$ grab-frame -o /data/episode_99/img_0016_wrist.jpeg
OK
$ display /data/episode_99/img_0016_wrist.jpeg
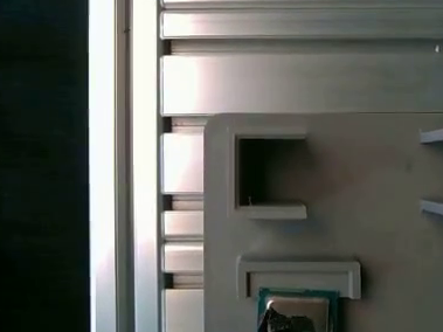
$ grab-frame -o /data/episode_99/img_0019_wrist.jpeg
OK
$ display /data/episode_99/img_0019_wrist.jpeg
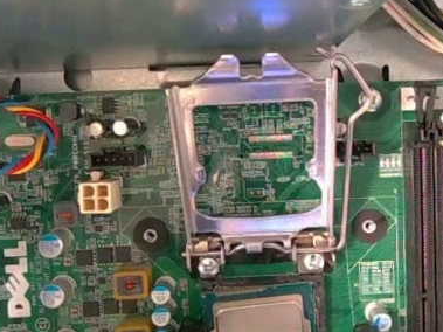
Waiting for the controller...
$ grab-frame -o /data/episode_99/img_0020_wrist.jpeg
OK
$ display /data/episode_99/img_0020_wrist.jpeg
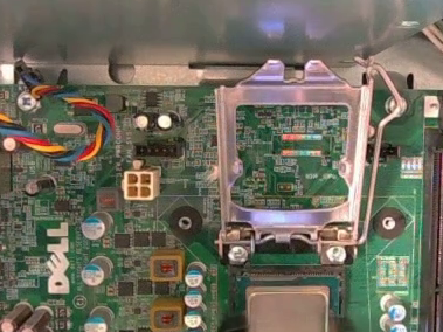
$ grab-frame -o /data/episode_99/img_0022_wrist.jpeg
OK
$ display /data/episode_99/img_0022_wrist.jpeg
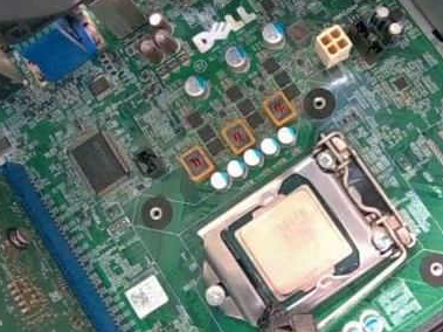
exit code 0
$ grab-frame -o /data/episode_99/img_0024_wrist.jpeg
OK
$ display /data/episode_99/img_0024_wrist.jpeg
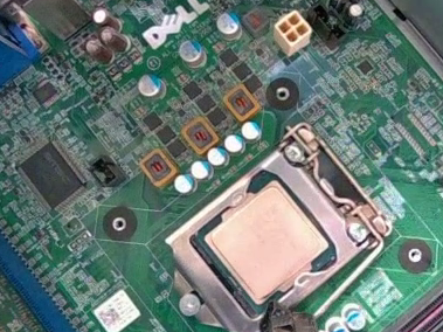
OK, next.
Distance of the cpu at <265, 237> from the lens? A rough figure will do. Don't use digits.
six inches
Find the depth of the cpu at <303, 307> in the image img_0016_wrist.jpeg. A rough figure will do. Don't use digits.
eight inches
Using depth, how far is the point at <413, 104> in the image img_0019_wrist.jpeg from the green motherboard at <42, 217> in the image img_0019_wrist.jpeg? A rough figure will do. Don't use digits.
five inches
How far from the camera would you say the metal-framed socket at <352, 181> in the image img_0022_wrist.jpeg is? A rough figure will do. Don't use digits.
seven inches
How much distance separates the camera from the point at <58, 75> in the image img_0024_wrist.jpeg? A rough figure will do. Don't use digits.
seven inches
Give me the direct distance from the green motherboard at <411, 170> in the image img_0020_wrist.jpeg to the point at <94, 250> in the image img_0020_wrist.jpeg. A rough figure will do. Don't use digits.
five inches
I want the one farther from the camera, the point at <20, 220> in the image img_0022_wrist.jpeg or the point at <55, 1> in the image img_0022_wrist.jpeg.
the point at <20, 220> in the image img_0022_wrist.jpeg
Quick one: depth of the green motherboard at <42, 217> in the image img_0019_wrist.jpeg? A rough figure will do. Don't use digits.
seven inches
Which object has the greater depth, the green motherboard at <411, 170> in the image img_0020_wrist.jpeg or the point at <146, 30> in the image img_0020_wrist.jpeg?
the green motherboard at <411, 170> in the image img_0020_wrist.jpeg
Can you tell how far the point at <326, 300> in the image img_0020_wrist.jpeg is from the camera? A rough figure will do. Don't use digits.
six inches
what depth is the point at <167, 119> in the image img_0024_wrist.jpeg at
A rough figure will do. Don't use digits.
seven inches
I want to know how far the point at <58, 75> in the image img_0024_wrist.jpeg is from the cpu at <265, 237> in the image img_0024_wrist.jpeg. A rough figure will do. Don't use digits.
four inches
